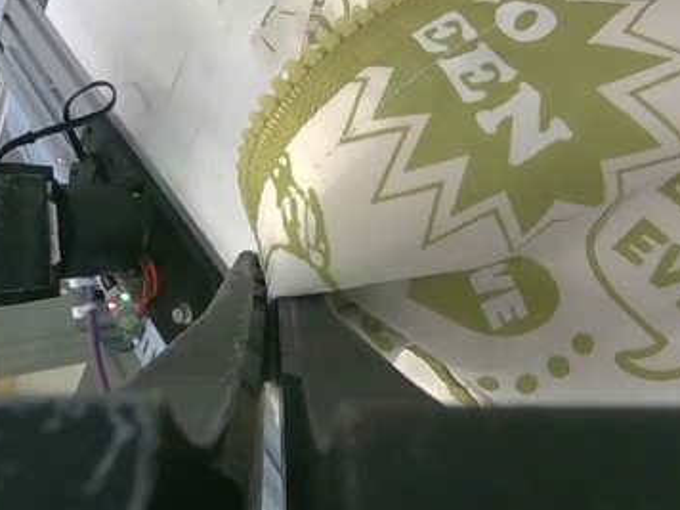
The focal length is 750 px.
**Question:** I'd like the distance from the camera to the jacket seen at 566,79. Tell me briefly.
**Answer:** The jacket seen at 566,79 sits about 10.8 cm away.

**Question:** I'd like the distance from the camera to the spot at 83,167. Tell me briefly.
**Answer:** The spot at 83,167 sits about 54.9 cm away.

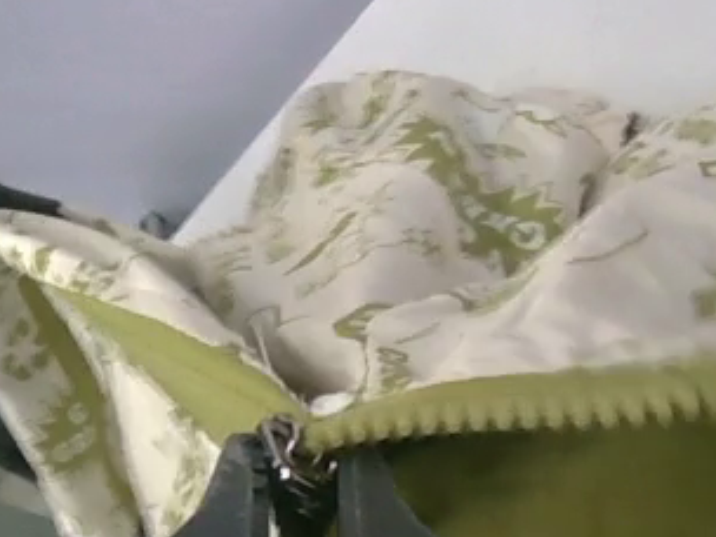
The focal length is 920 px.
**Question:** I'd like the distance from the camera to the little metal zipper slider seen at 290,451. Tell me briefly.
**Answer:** The little metal zipper slider seen at 290,451 sits about 12.9 cm away.

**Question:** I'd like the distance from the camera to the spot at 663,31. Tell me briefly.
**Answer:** The spot at 663,31 sits about 48.3 cm away.

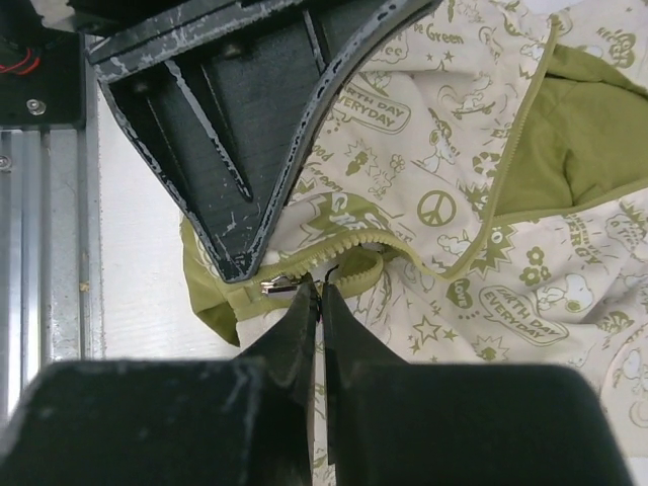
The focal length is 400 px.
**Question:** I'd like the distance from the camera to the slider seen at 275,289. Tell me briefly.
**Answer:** The slider seen at 275,289 sits about 15.4 cm away.

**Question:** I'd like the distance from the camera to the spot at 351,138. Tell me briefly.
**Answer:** The spot at 351,138 sits about 34.6 cm away.

